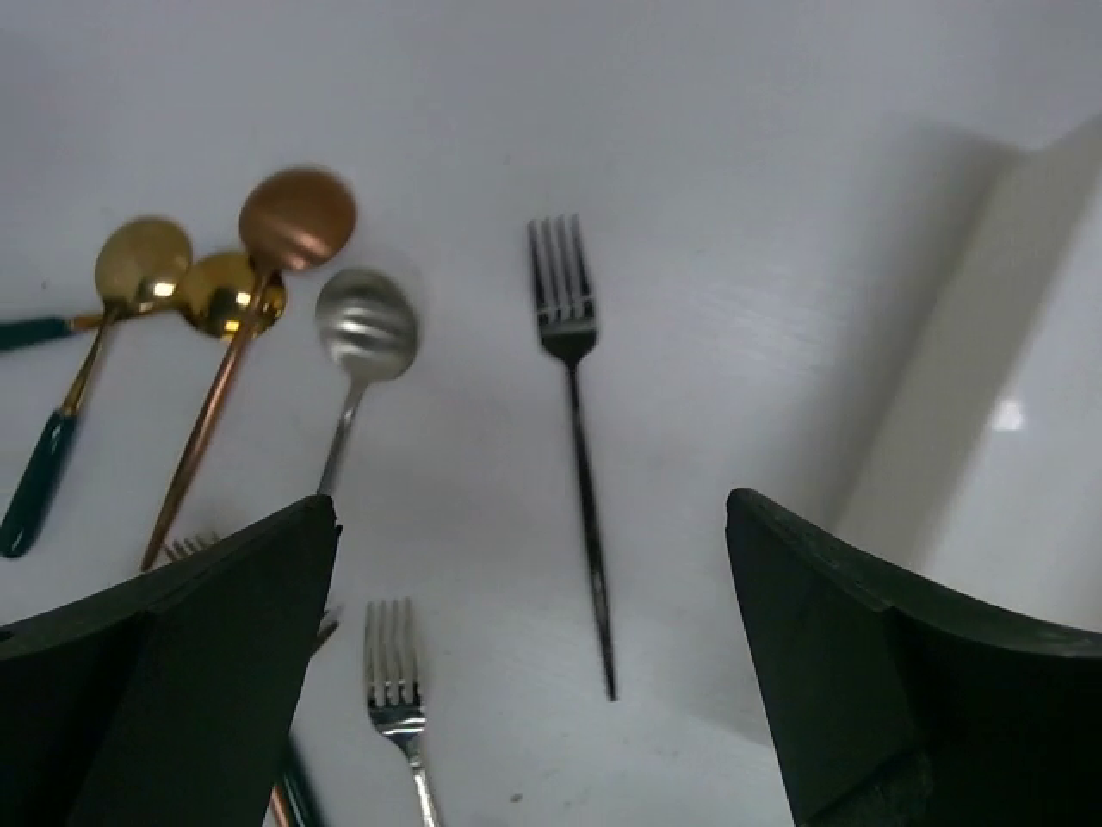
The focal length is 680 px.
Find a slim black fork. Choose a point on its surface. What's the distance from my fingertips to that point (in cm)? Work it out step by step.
Where the fingertips would meet: pixel (530, 506), depth ≈ 14.9 cm
Slim black fork: pixel (560, 274), depth ≈ 29.9 cm
Ahead = object depth - fingertip depth = 29.9 - 14.9 = 15.0 cm
Right of the fingertips ≈ 0.8 cm
Down from the fingertips ≈ -8.2 cm
Straight-line distance = √(ahead² + right² + down²) = √(15.0² + 0.8² + (-8.2)²) = 17.1 cm
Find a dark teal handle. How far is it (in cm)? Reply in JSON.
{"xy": [28, 509], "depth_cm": 32.4}
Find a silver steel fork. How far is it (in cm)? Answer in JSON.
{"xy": [391, 676], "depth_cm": 31.9}
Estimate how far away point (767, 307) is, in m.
0.295
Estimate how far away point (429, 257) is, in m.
0.306
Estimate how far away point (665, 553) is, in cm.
30.7
